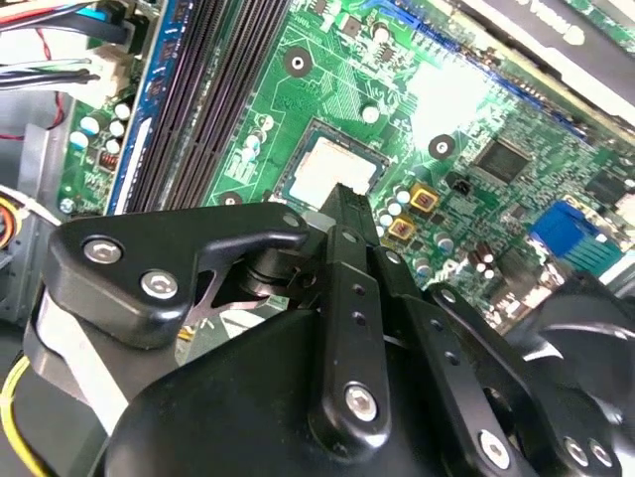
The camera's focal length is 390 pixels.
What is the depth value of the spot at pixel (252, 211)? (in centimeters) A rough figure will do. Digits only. 11
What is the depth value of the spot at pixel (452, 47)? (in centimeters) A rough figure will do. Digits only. 15
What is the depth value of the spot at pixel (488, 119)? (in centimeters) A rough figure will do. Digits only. 18
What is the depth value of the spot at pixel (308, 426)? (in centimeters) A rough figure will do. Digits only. 6
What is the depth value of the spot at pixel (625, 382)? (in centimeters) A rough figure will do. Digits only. 13
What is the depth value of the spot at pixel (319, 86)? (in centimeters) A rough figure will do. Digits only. 17
